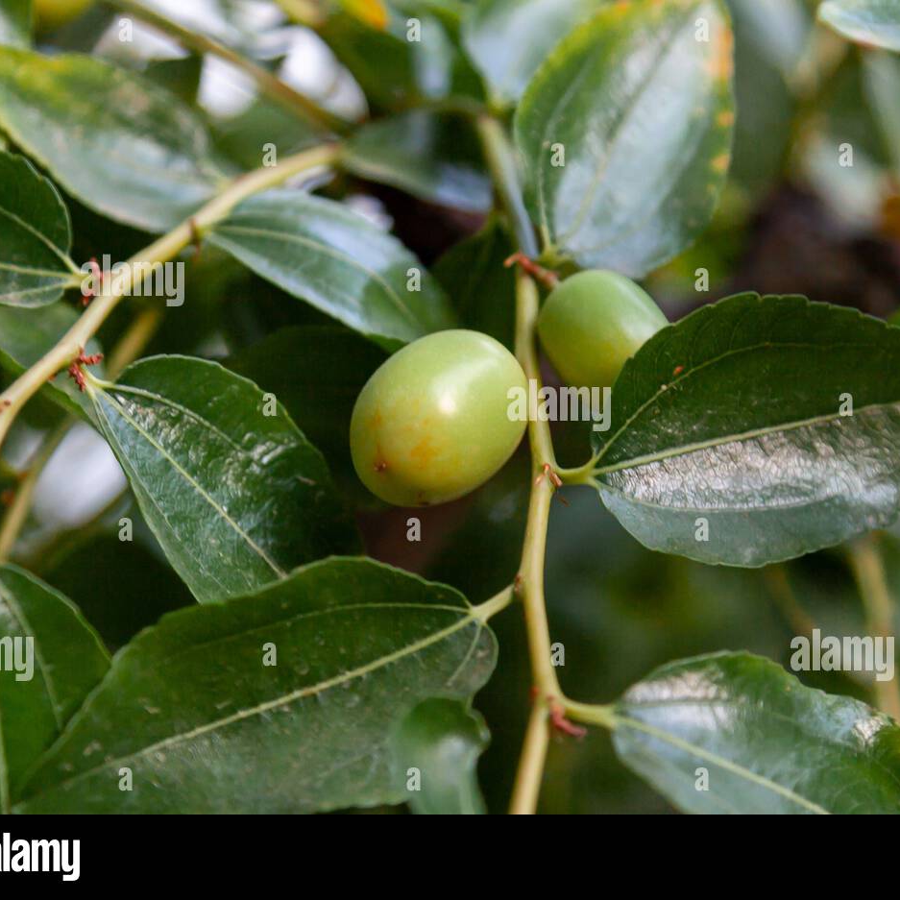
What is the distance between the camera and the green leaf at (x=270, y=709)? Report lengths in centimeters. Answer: 19.3 cm
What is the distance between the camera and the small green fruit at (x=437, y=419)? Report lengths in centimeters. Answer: 20.0 cm
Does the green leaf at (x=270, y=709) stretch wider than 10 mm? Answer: yes
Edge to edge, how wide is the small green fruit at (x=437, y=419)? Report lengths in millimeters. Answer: 19 mm
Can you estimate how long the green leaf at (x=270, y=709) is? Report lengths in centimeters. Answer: 5.5 cm
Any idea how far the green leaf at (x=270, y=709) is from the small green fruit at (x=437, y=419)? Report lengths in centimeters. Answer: 3.9 cm
